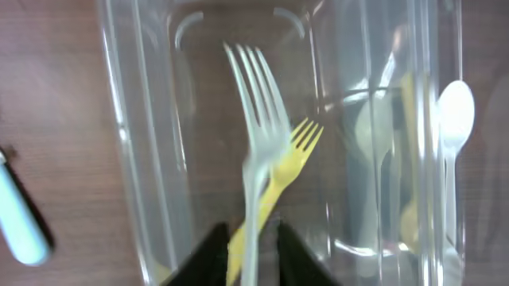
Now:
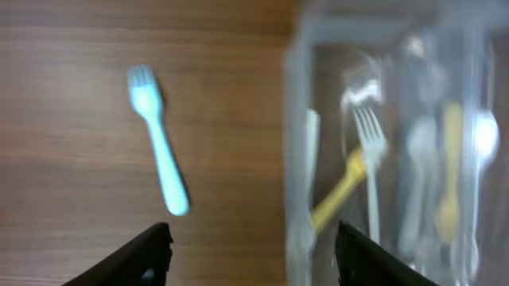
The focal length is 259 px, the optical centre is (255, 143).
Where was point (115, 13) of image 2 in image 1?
out of view
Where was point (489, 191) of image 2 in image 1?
[468, 182]
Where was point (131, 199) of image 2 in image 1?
out of view
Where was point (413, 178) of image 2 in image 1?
[368, 177]
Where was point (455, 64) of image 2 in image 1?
[410, 20]
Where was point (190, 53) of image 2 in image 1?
[20, 29]
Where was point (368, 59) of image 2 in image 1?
[290, 19]
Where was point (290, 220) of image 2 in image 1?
hidden
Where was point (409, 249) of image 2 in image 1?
[373, 269]
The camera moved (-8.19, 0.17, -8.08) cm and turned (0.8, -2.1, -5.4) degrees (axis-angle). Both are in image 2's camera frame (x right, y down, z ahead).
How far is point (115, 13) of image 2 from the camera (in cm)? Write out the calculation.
In image 1: out of view, so can't triangulate
Estimated depth ≈ 25.5 cm
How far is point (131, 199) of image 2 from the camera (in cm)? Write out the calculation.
In image 1: out of view, so can't triangulate
Estimated depth ≈ 27.2 cm
